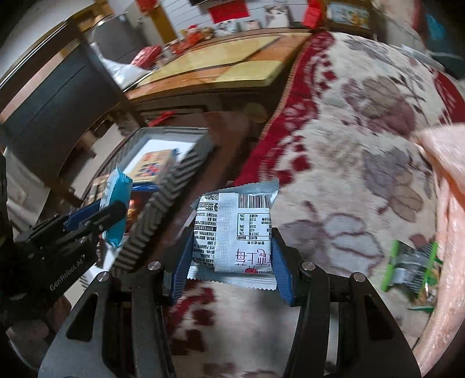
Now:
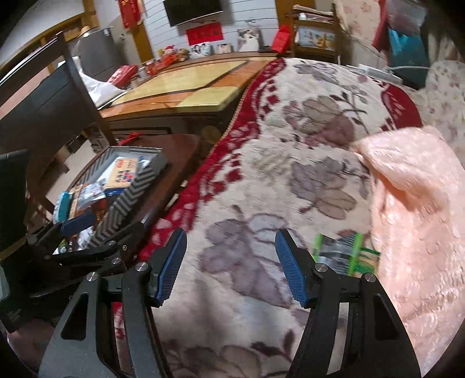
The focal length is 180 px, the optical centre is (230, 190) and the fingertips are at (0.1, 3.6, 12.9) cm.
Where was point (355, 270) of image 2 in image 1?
[425, 283]
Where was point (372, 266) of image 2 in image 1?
[436, 277]
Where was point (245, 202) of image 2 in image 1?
[318, 198]
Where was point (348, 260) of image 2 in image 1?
[424, 272]
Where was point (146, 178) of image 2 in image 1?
[190, 166]
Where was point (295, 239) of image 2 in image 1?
[373, 245]
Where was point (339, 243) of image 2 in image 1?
[418, 253]
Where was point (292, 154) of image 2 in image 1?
[360, 141]
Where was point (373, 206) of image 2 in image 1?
[439, 209]
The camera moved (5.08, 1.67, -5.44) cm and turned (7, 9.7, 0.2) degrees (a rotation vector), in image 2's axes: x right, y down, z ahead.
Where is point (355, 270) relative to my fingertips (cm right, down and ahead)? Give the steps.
Same point in image 1: (425, 283)
Lens distortion: too large to triangulate
Estimated depth ≈ 15.5 cm
Right of the camera ≈ 14.5 cm
Down from the camera ≈ 9.3 cm
From the fingertips = (right, down, depth) - fingertips = (14.5, 9.3, 15.5) - (0.1, 3.6, 12.9) = (14.4, 5.7, 2.6) cm
Would the fingertips close on that exact spot? no
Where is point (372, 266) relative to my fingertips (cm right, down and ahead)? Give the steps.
Same point in image 1: (436, 277)
Lens distortion: too large to triangulate
Estimated depth ≈ 15.9 cm
Right of the camera ≈ 18.1 cm
Down from the camera ≈ 9.7 cm
From the fingertips = (right, down, depth) - fingertips = (18.1, 9.7, 15.9) - (0.1, 3.6, 12.9) = (18.0, 6.1, 3.0) cm
Would the fingertips close on that exact spot? no
